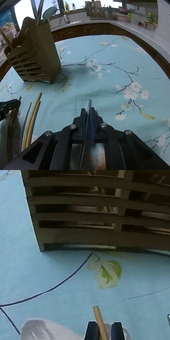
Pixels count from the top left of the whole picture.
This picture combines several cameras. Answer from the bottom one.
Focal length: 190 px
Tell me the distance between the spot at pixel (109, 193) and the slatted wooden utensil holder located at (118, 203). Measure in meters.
About 0.010 meters
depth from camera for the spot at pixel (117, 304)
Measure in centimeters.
About 13.5 centimeters
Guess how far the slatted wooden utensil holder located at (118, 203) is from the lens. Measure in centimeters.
About 13.1 centimeters
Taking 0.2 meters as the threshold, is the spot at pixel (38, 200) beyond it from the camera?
No
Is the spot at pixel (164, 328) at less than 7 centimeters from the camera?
No
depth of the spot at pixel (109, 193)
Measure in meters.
About 0.129 meters
